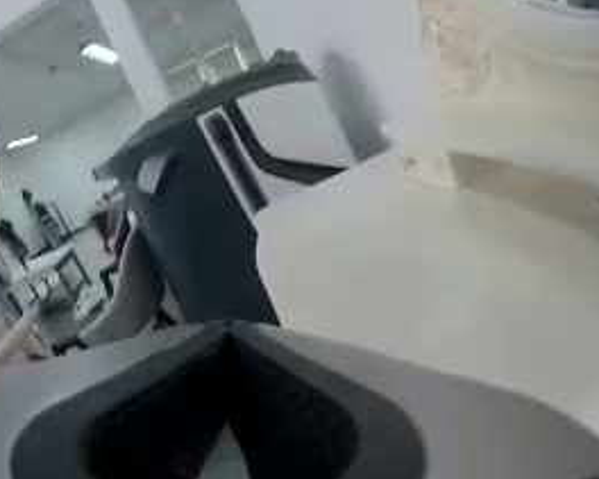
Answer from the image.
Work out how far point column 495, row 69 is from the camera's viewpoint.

About 43.1 cm from the camera.

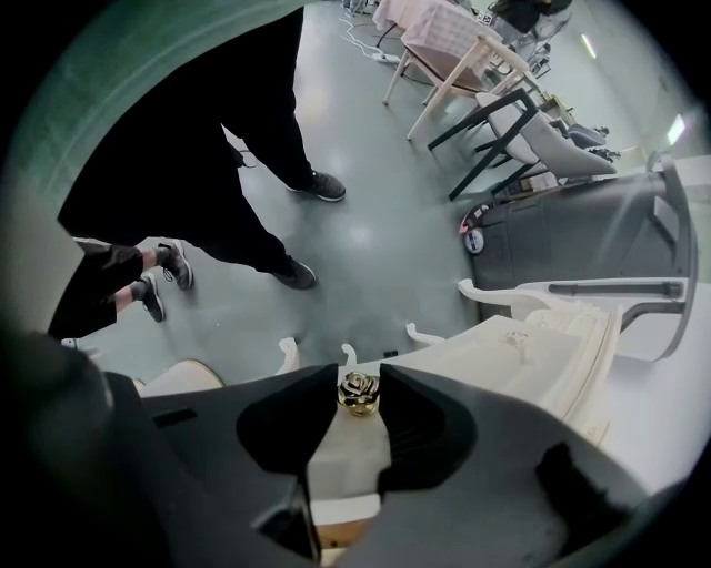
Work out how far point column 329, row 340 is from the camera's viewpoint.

About 78.1 cm from the camera.

